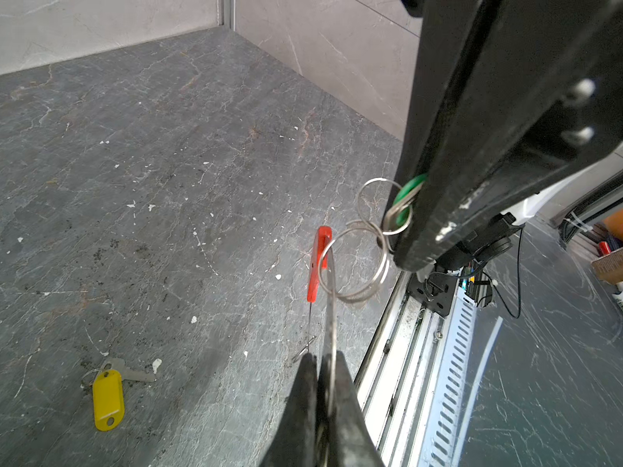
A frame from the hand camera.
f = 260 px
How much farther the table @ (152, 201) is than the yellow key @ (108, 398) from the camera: 12.2 centimeters.
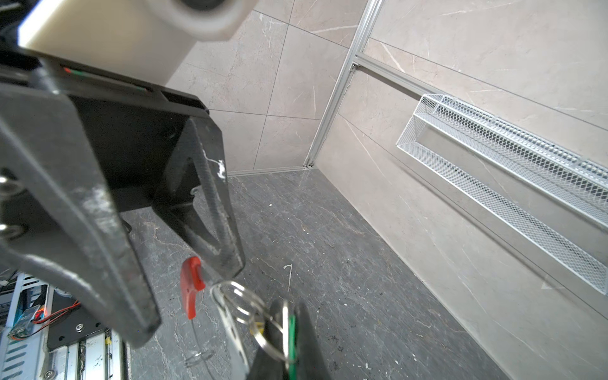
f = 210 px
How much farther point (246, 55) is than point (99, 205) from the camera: 53.9 centimeters.
